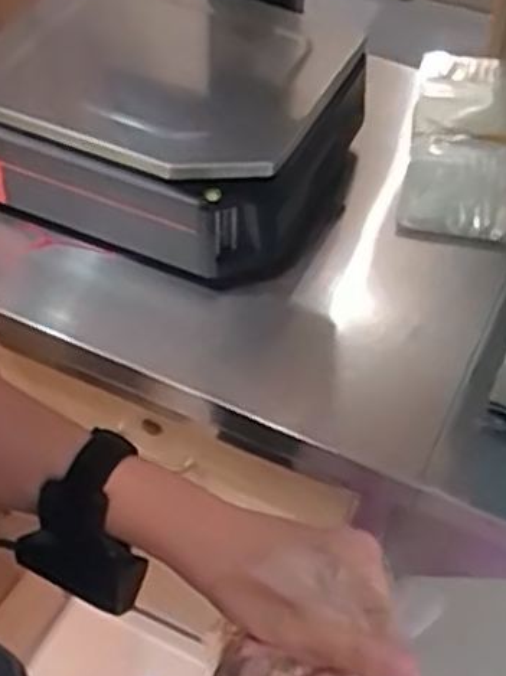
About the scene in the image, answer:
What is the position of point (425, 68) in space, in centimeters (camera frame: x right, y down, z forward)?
(22.4, -34.9, 117.6)

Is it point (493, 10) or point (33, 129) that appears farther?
point (493, 10)

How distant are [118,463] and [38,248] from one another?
57.6 centimetres

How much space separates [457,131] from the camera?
44.41 inches

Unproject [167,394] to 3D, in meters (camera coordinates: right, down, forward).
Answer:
(-0.084, 0.056, 0.899)

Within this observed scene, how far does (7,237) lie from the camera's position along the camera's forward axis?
1.022 metres

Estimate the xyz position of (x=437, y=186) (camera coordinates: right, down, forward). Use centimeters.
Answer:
(21.3, -17.4, 104.6)

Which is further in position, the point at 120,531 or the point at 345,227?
the point at 345,227

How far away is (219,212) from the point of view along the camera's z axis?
0.876 m

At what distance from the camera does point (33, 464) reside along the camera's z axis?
47.7 centimetres

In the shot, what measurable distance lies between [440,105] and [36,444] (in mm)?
839

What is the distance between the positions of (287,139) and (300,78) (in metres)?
0.070

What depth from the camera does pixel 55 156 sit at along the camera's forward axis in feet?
2.983

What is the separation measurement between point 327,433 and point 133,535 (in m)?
0.404

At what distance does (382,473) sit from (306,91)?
466 millimetres

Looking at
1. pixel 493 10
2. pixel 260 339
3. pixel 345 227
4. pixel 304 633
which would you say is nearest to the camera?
pixel 304 633

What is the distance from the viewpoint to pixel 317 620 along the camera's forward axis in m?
0.435

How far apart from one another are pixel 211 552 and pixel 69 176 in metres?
0.561

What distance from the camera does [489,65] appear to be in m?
1.138

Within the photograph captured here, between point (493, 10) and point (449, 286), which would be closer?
point (449, 286)

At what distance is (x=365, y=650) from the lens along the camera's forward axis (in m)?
0.430

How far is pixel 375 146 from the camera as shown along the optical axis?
1110 mm

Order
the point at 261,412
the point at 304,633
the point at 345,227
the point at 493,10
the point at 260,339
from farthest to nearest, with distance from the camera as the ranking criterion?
the point at 493,10, the point at 345,227, the point at 260,339, the point at 261,412, the point at 304,633
